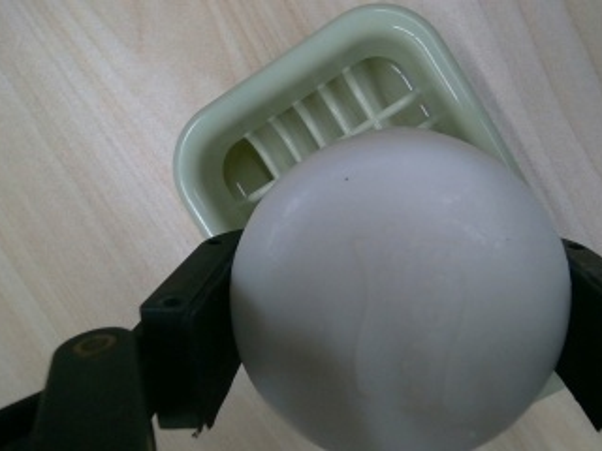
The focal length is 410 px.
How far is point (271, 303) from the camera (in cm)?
7.2
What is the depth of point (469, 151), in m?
0.074
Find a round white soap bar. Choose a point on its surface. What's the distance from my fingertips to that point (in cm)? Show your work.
Where the fingertips would meet: pixel (379, 249), depth: about 11.2 cm
Round white soap bar: pixel (401, 277), depth: about 6.8 cm
Ahead = object depth - fingertip depth = 6.8 - 11.2 = -4.4 cm
Right of the fingertips: about 0.0 cm
Down from the fingertips: about 0.2 cm
Distance = sqrt(ahead^2 + right^2 + down^2) = sqrt((-4.4)^2 + 0.0^2 + 0.2^2) = 4.4 cm
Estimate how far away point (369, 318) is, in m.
0.069
